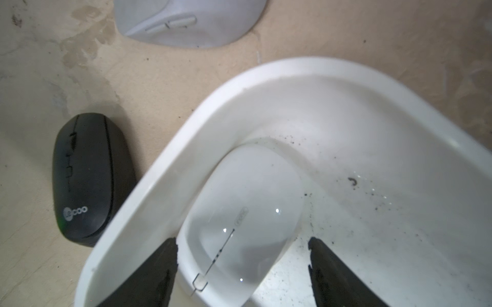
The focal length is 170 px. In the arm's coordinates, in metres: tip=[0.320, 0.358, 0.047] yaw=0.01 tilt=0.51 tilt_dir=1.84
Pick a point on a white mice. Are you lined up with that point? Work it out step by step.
White mice: at (239, 224)
Spot straight below the gripper: (244, 249)
Error right in the image ~ -0.003 m
Error up in the image ~ 0.013 m
Image right, in the arm's axes = (cos(yaw), sin(yaw)) = (cos(0.01), sin(0.01)) = (1.000, 0.010)
Image up, in the arm's axes = (-sin(yaw), cos(yaw)) = (-0.010, 1.000)
Move = error right * image right + error up * image up = -0.003 * (1.000, 0.010) + 0.013 * (-0.010, 1.000) = (-0.003, 0.013) m
Goal = tip + move = (0.320, 0.358) + (-0.003, 0.013) = (0.317, 0.371) m
Length of the move = sqrt((-0.003)**2 + 0.013**2) = 0.013 m
Lined up (within 0.02 m)? 0.013 < 0.02, so yes
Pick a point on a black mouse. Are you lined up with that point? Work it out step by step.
Black mouse: at (94, 181)
Spot straight below the gripper: (244, 249)
Error right in the image ~ -0.106 m
Error up in the image ~ 0.031 m
Image right, in the arm's axes = (cos(yaw), sin(yaw)) = (cos(0.01), sin(0.01)) = (1.000, 0.010)
Image up, in the arm's axes = (-sin(yaw), cos(yaw)) = (-0.010, 1.000)
Move = error right * image right + error up * image up = -0.106 * (1.000, 0.010) + 0.031 * (-0.010, 1.000) = (-0.106, 0.030) m
Goal = tip + move = (0.320, 0.358) + (-0.106, 0.030) = (0.214, 0.388) m
Length of the move = sqrt((-0.106)**2 + 0.030**2) = 0.110 m
Lined up (within 0.02 m)? 0.110 >= 0.02, so no
